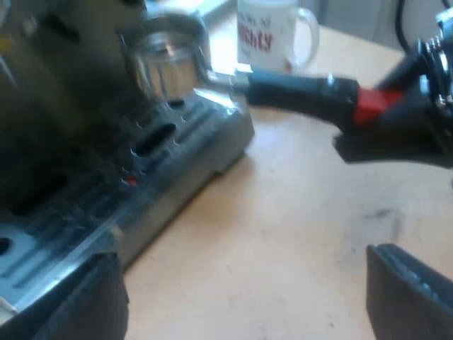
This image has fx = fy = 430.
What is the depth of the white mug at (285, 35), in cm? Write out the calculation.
True size ≈ 10.7 cm
Edge pixels: (238, 35), (318, 35)
Size in pixels = 318 - 238 = 80 px
Depth = focal length · true size / size in pixels = 430 · 10.7 / 80 = 57.5 cm
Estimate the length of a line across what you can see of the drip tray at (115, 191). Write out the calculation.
True size ≈ 11.4 cm
Edge pixels: (71, 152), (150, 239)
Size in pixels = √((150 - 71)² + (239 - 152)²) = 118 px
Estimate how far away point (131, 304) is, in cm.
36.7
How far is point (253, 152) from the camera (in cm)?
49.3
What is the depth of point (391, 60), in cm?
62.6
